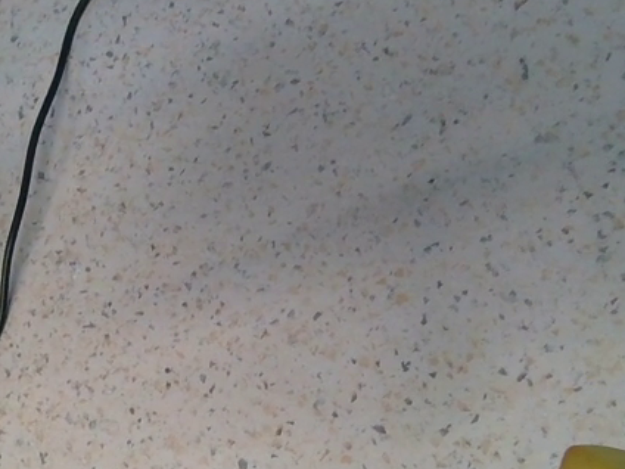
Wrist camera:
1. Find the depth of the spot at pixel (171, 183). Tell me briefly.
It's 22.4 cm away.
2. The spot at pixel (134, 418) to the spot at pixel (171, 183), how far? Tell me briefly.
Estimated: 9.1 cm.
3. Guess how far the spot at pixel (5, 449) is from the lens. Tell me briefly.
21.8 cm from the camera.
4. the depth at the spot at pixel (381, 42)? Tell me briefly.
Depth: 21.9 cm.
